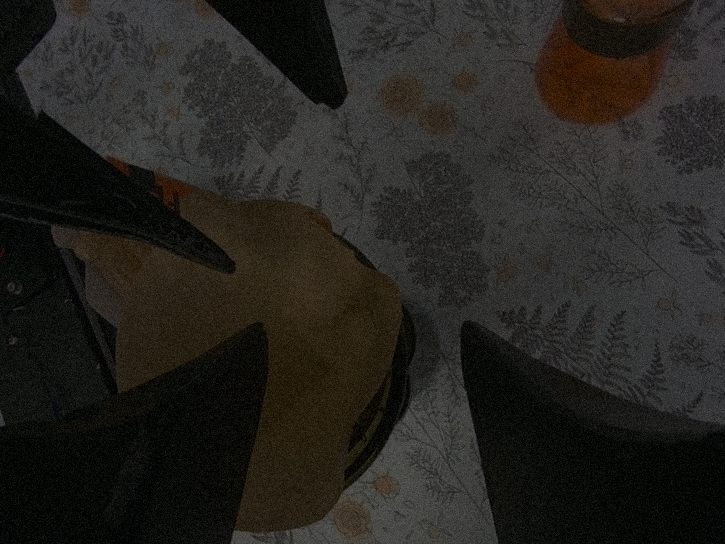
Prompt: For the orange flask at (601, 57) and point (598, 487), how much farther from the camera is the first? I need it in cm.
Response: 21.6 cm.

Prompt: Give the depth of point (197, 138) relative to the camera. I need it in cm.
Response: 43.5 cm.

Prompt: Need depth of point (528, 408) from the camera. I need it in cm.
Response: 8.7 cm.

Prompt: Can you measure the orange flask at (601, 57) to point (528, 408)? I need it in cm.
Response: 27.7 cm.

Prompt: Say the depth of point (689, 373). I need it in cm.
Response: 30.4 cm.

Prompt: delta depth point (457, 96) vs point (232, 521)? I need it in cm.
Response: 26.5 cm.

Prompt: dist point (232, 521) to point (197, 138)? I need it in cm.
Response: 40.3 cm.

